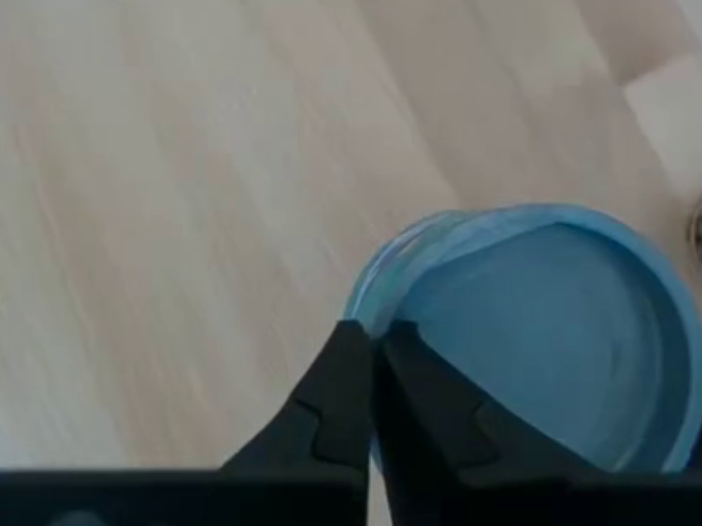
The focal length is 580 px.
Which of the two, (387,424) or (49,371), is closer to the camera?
(387,424)

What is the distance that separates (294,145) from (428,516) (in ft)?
0.462

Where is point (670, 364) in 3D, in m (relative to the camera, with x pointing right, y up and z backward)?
(0.069, -0.022, -0.130)

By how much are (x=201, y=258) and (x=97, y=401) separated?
6.6cm

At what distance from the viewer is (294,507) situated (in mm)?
34

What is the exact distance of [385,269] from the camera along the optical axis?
0.116 meters

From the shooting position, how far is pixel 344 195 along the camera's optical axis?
0.194 meters

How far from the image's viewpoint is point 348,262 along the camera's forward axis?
0.196 meters

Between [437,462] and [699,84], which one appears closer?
[437,462]

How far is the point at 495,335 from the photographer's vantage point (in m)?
0.123

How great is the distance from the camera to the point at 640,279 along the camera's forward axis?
127mm

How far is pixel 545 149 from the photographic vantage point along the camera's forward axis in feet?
1.089

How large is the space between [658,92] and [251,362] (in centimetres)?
27.1

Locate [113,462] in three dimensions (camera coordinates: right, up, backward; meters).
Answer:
(-0.087, -0.073, -0.209)

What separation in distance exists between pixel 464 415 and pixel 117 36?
182 millimetres

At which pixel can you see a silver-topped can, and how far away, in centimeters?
(547,353), 12.6 centimeters

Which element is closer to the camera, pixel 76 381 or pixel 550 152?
pixel 76 381

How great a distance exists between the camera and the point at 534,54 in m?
0.326
